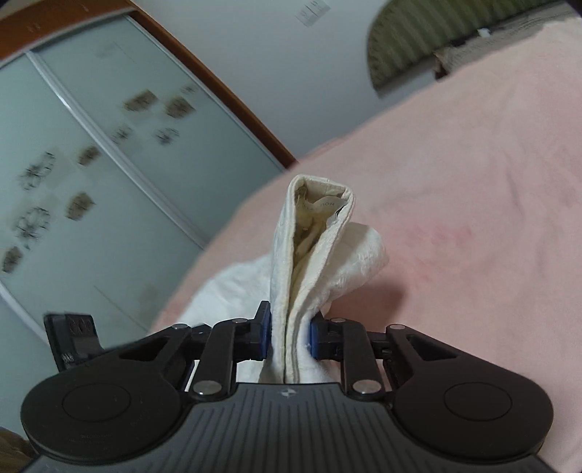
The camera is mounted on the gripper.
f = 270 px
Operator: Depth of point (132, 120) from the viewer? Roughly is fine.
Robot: Roughly 43 inches from the viewpoint.
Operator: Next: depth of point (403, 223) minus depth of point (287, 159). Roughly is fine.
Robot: -57 inches.
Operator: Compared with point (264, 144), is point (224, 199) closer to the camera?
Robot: Yes.
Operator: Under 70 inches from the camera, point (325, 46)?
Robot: Yes.
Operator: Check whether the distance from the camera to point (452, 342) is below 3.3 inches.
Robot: No.
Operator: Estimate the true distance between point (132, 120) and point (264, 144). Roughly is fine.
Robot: Best guess: 33 inches.
